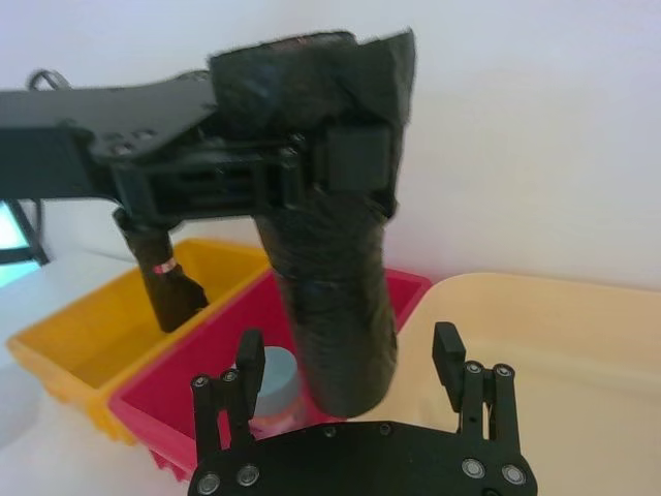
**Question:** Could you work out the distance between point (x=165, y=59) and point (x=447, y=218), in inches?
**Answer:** Around 14.2 inches

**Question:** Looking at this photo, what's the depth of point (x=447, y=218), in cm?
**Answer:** Around 38.8 centimetres

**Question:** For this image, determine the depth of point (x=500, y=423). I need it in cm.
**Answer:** Around 11.1 centimetres

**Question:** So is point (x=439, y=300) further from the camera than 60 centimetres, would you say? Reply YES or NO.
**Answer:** NO

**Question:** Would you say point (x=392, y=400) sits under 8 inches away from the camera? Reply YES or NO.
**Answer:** NO

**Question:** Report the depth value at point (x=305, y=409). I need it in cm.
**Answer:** Around 30.7 centimetres

